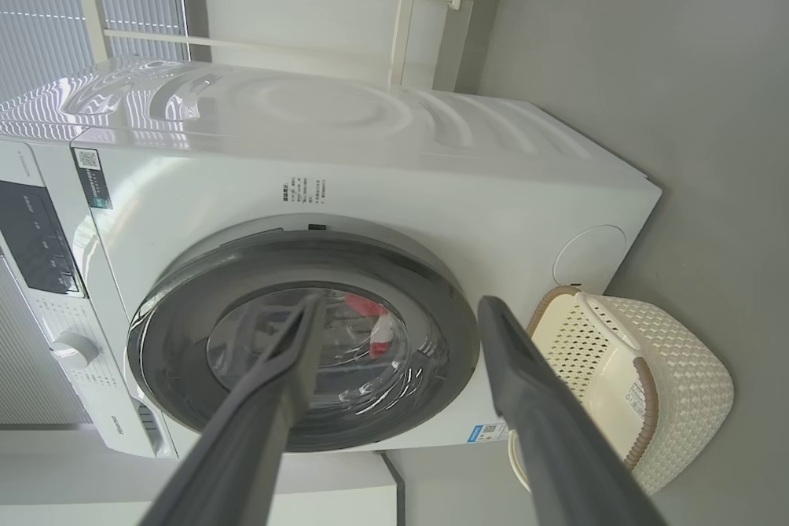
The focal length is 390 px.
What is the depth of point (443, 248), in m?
0.503
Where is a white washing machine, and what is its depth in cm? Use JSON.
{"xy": [358, 160], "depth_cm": 43.1}
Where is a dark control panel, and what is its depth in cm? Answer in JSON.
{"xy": [31, 234], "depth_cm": 43.2}
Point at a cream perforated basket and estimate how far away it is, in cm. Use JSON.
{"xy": [680, 379], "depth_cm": 39.0}
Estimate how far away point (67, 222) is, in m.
0.425
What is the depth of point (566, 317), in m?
0.575
